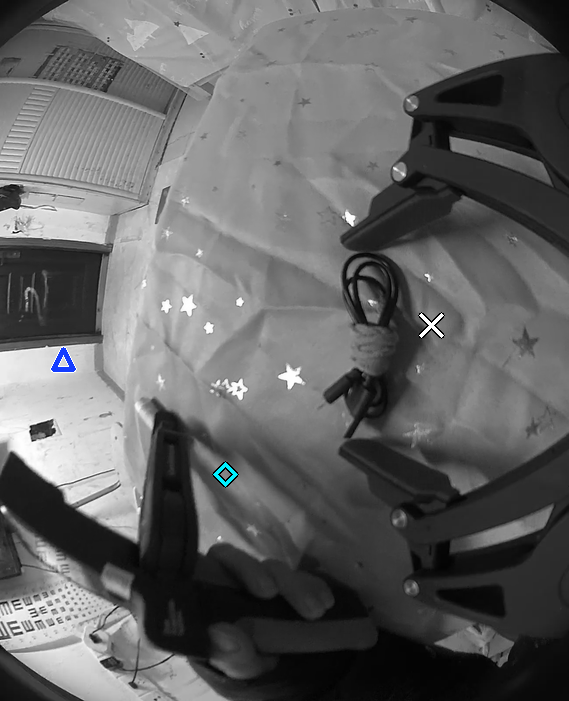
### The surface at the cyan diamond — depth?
17.7 cm.

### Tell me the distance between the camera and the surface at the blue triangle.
181.8 cm.

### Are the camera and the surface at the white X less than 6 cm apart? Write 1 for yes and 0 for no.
0

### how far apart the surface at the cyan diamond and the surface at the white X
16.3 cm.

